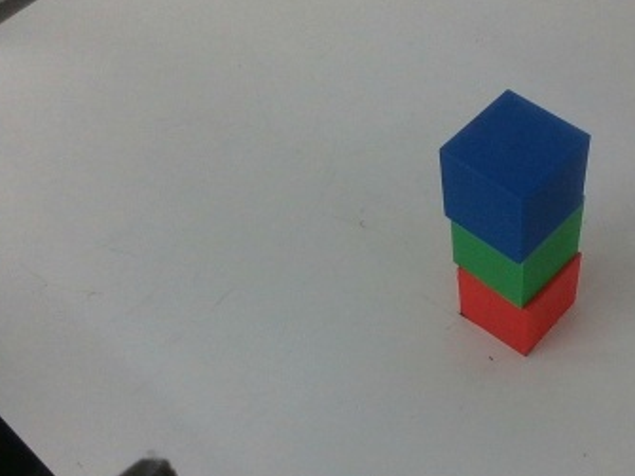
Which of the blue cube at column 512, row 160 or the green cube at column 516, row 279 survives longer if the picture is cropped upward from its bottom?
the blue cube

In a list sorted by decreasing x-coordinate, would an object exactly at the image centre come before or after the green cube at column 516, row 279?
after

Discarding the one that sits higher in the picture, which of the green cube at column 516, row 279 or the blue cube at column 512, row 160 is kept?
the green cube

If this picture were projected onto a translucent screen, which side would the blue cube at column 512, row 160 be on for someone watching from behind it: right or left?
left

